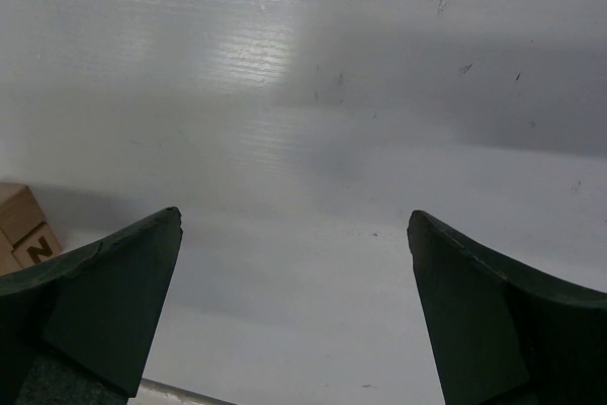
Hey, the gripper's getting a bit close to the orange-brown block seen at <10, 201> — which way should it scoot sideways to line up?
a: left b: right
a
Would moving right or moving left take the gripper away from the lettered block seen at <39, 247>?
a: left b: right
b
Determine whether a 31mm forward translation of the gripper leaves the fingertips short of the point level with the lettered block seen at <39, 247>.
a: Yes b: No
a
